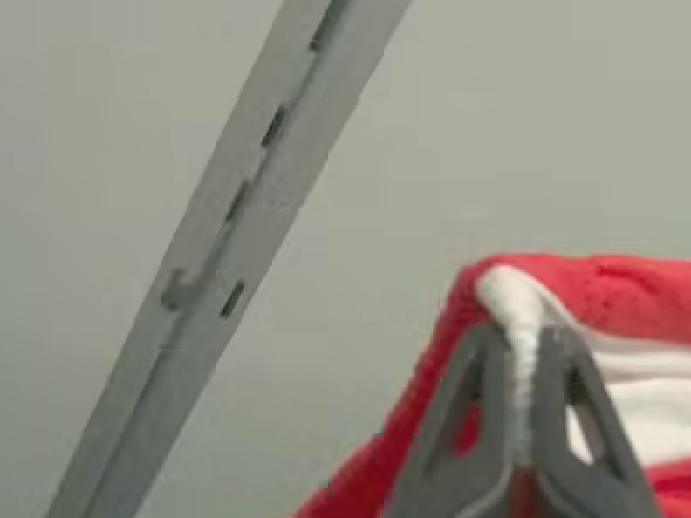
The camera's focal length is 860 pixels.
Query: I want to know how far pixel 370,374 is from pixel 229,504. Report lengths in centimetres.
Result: 17.1 centimeters
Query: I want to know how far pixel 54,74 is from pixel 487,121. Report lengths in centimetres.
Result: 29.7 centimeters
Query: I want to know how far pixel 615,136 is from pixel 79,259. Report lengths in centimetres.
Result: 42.6 centimeters
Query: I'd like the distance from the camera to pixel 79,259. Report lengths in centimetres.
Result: 57.5 centimeters
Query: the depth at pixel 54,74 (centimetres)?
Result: 50.7 centimeters
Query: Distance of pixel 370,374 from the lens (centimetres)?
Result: 73.9 centimeters
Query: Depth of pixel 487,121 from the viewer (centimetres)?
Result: 63.9 centimeters
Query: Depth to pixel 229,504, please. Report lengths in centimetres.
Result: 76.0 centimeters
